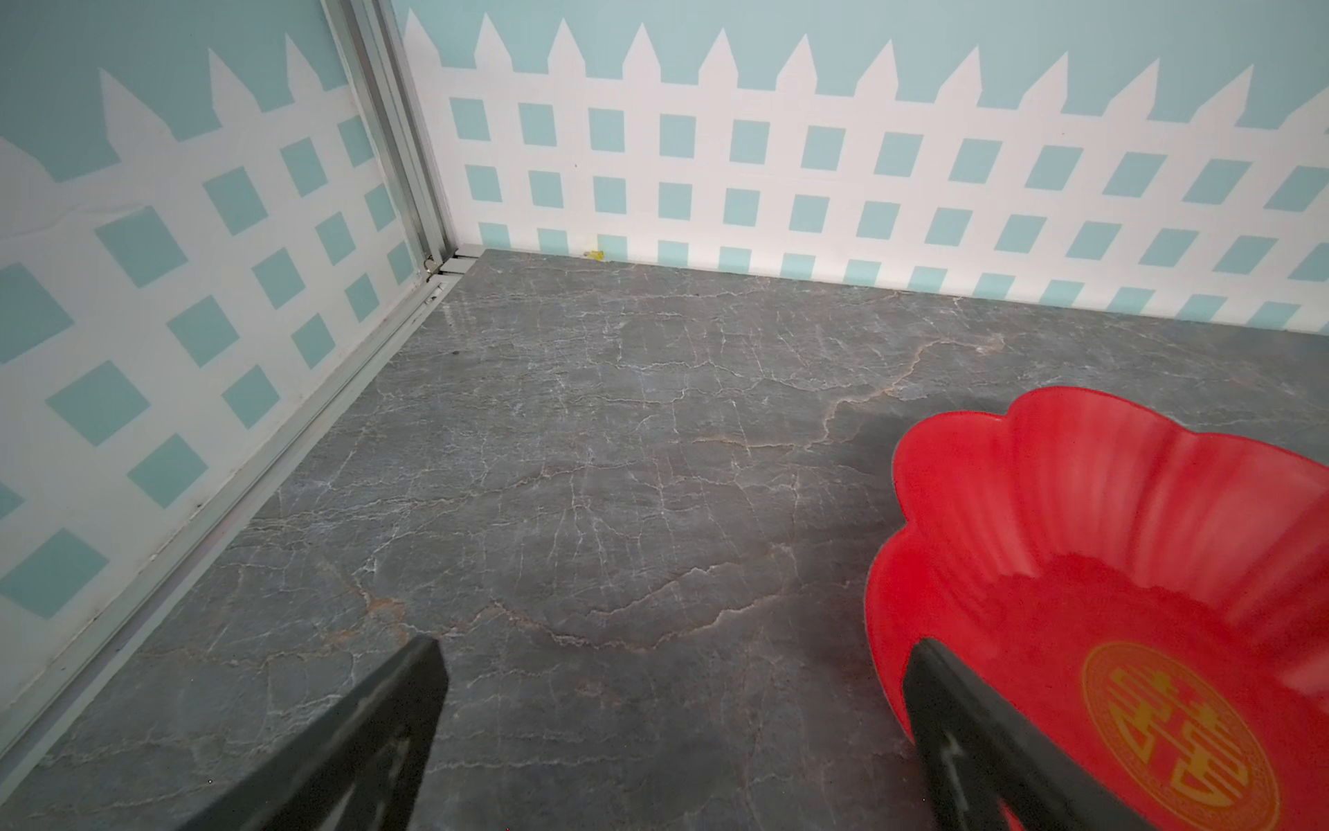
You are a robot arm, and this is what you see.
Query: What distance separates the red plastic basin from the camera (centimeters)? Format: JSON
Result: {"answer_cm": 21.3}
